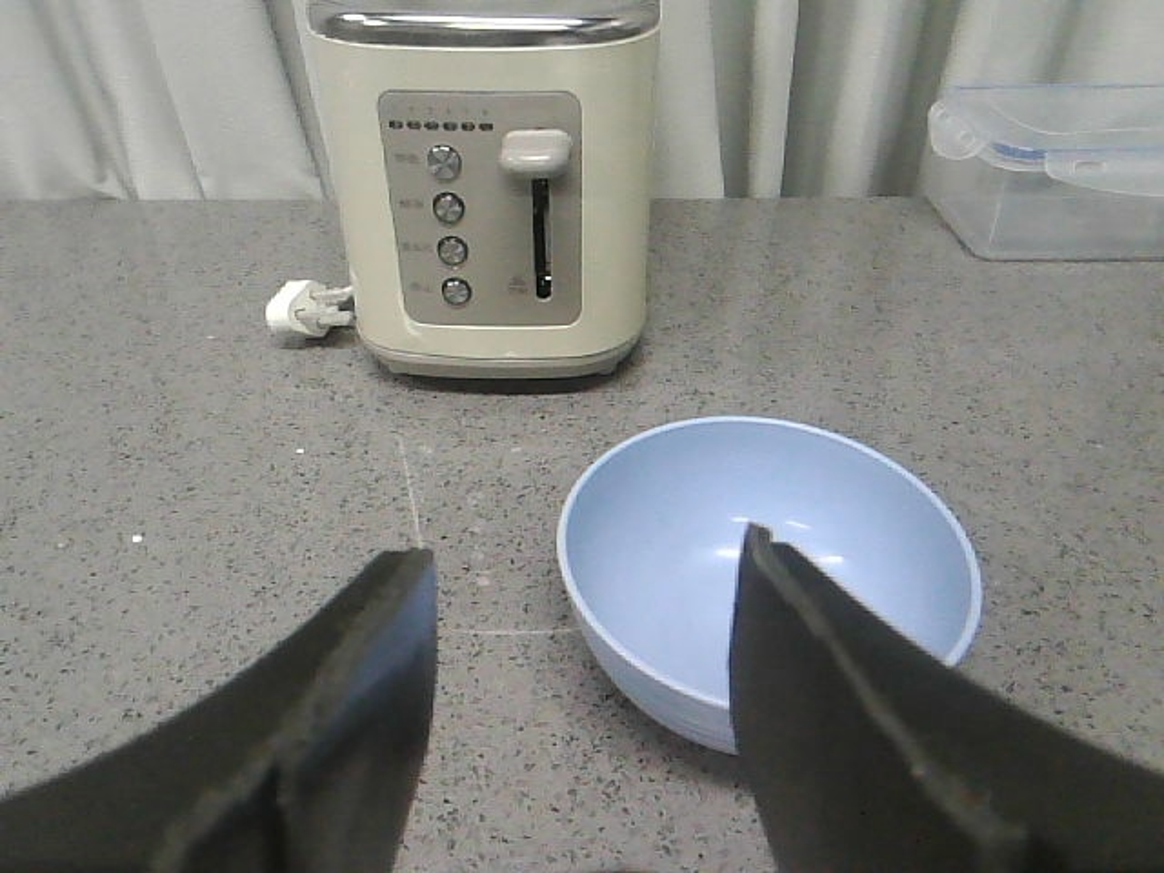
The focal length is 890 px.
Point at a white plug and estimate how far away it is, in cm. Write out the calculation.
Pixel: (304, 308)
Opposite edges: (310, 280), (310, 335)
Apparent span = 335 − 280 = 55 px
Actual span ≈ 3.0 cm
Depth = focal length × actual span ÷ apparent span = 890 × 3.0 ÷ 55 = 48.5 cm
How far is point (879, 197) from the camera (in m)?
0.664
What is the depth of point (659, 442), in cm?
34.0
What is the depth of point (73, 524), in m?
0.380
